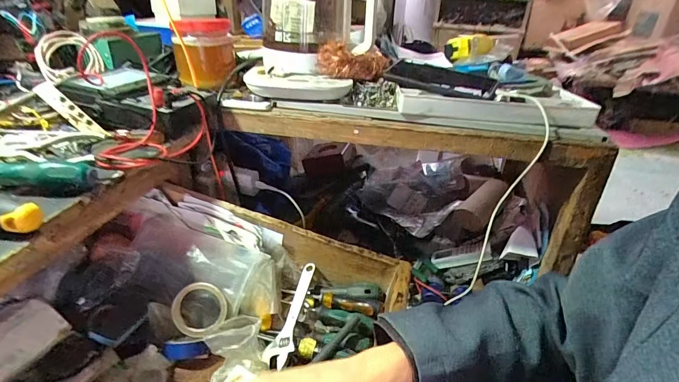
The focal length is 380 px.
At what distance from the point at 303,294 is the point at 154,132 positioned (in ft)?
0.92

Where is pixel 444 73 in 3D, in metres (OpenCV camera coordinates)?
(0.173, -0.194, 0.621)

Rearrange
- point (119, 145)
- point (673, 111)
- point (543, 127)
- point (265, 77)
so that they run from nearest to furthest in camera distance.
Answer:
point (119, 145) → point (543, 127) → point (265, 77) → point (673, 111)

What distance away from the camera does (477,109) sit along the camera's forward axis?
0.52 metres

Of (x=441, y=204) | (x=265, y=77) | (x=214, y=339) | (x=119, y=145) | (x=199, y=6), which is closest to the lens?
(x=214, y=339)

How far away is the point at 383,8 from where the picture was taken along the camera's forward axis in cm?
261.7

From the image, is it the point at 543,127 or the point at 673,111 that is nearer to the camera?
the point at 543,127

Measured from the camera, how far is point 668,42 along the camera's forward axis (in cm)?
207.0

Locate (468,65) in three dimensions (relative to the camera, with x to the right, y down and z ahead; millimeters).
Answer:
(221, -216, 647)

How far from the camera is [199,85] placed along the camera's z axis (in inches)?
22.26

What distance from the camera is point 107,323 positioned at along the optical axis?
42.6 centimetres

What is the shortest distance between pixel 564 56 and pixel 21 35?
2.64m

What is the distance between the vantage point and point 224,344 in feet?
1.37

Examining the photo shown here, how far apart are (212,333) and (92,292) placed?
0.15 m

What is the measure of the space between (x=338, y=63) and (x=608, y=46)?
7.987 feet

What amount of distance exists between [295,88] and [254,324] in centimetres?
33.2

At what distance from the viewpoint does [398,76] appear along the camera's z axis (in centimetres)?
56.5

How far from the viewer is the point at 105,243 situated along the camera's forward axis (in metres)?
0.48

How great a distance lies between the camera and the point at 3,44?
562mm

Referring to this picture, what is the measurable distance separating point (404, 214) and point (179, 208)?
0.50 metres

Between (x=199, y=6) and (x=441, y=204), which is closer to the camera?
(x=199, y=6)

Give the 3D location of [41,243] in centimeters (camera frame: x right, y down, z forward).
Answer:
(-24.9, 4.3, 31.4)

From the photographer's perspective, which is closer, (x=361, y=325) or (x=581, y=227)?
(x=361, y=325)
